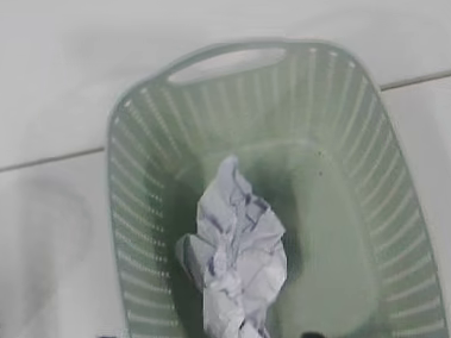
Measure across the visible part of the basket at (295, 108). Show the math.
Actual span ≈ 15.7 cm
Opposite edges: (118, 271), (421, 215)
Apparent span = sqrt((421 - 118)^2 + (271 - 215)^2) = 308 px
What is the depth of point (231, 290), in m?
0.327
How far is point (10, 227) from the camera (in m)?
0.419
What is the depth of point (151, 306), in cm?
33.4
